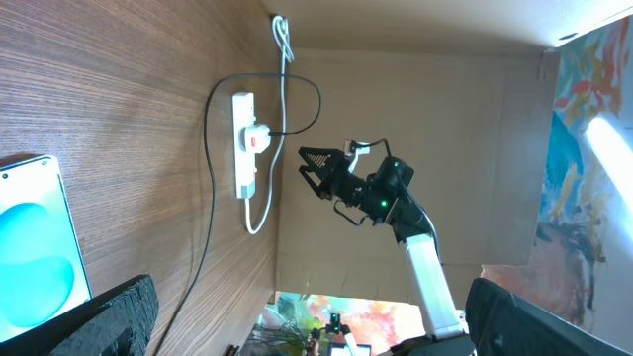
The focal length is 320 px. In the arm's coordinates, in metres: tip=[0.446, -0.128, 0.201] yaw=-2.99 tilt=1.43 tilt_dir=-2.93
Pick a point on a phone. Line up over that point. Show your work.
Phone: at (45, 288)
Spot straight below the gripper: left of the picture
Error right in the picture ≈ 0.078 m
Error up in the picture ≈ -0.097 m
Picture right, in the arm's axes = (cos(yaw), sin(yaw)) = (cos(-2.99), sin(-2.99)) = (-0.989, -0.151)
Picture up, in the arm's axes = (-sin(yaw), cos(yaw)) = (0.151, -0.989)
Move = error right × picture right + error up × picture up = 0.078 × (-0.989, -0.151) + (-0.097) × (0.151, -0.989) = (-0.092, 0.084) m
Goal = tip + move = (0.446, -0.128) + (-0.092, 0.084) = (0.354, -0.044) m
Distance to move = √((-0.092)² + 0.084²) = 0.125 m
Lined up before the move (within 0.02 m)? 0.125 ≥ 0.02, so no
